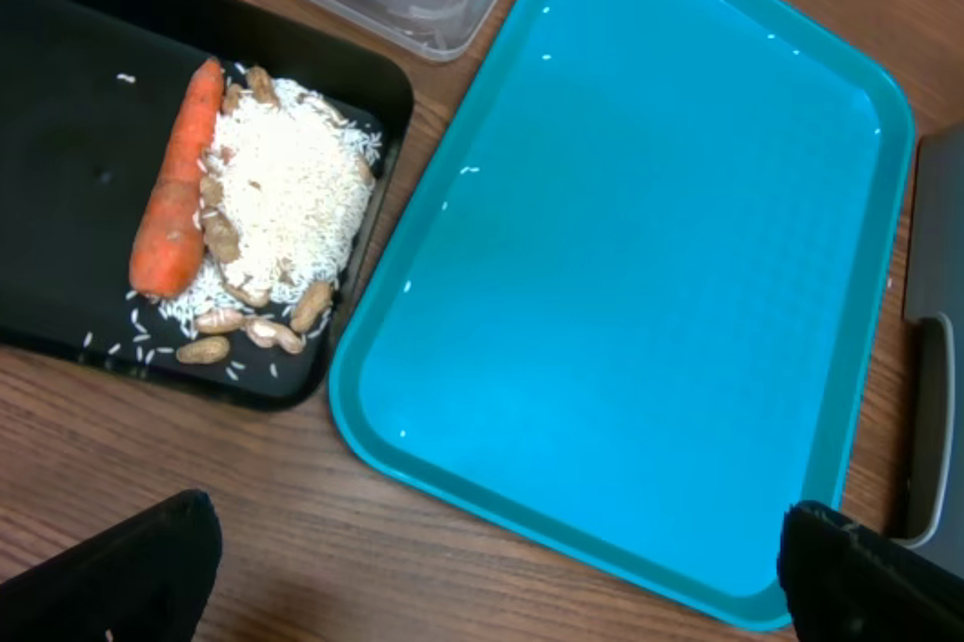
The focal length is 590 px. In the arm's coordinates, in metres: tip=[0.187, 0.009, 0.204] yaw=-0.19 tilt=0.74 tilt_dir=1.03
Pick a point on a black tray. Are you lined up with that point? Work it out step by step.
Black tray: at (40, 131)
Where the gripper would land if it went straight down: (369, 478)
Offset right in the picture: about -0.166 m
Offset up in the picture: about 0.162 m
Picture right, in the arm's axes = (cos(yaw), sin(yaw)) = (cos(-0.19), sin(-0.19)) = (0.982, -0.189)
Picture up, in the arm's axes = (-sin(yaw), cos(yaw)) = (0.189, 0.982)
Move = offset right * picture right + offset up * picture up = -0.166 * (0.982, -0.189) + 0.162 * (0.189, 0.982) = (-0.132, 0.190) m
New position = tip + move = (0.187, 0.009) + (-0.132, 0.190) = (0.055, 0.199) m
Distance to move = sqrt((-0.132)^2 + 0.190^2) = 0.231 m
Lined up (within 0.02 m)? 0.231 >= 0.02, so no
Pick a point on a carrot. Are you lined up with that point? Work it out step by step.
Carrot: at (170, 244)
Where the gripper would land if it went straight down: (369, 478)
Offset right in the picture: about -0.096 m
Offset up in the picture: about 0.102 m
Picture right, in the arm's axes = (cos(yaw), sin(yaw)) = (cos(-0.19), sin(-0.19)) = (0.982, -0.189)
Picture up, in the arm's axes = (-sin(yaw), cos(yaw)) = (0.189, 0.982)
Move = offset right * picture right + offset up * picture up = -0.096 * (0.982, -0.189) + 0.102 * (0.189, 0.982) = (-0.075, 0.118) m
New position = tip + move = (0.187, 0.009) + (-0.075, 0.118) = (0.112, 0.127) m
Distance to move = sqrt((-0.075)^2 + 0.118^2) = 0.140 m
Lined up (within 0.02 m)? 0.140 >= 0.02, so no
